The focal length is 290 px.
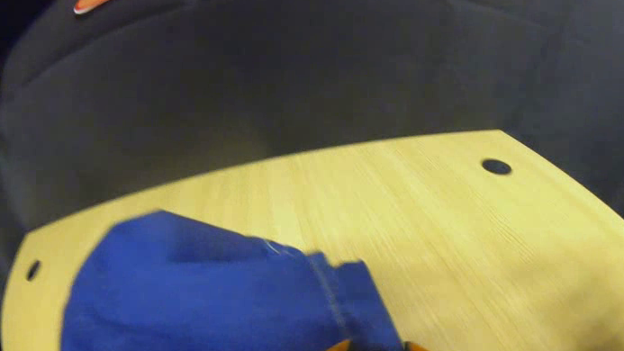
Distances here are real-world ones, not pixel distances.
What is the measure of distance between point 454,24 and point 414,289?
0.342 m

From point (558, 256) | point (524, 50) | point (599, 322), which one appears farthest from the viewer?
point (524, 50)

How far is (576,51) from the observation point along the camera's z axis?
0.887 ft

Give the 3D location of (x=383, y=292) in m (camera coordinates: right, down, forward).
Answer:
(0.057, 0.111, 0.218)

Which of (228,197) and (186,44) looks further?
(228,197)

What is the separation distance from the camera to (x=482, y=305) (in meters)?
0.185

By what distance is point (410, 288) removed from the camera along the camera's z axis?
0.217 m

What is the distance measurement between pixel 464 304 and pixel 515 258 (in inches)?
3.59

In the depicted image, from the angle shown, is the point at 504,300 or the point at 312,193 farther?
the point at 312,193

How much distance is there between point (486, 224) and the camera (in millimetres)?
276

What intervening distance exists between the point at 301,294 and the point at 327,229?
0.122 metres

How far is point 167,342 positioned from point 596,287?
0.394 metres

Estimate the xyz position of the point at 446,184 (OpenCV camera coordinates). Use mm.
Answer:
(173, 9, 347)

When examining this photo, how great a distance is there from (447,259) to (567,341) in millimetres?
151

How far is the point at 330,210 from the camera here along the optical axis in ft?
1.062

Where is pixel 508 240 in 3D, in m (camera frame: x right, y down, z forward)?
(0.208, 0.074, 0.248)

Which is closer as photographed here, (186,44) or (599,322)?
(599,322)

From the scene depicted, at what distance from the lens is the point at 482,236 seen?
0.857 feet

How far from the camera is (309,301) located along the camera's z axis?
0.178 meters

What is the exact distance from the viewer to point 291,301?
0.587 feet

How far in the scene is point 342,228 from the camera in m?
0.299

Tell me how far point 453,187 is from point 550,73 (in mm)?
281

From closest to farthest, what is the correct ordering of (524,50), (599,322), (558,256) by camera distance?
(599,322) → (558,256) → (524,50)
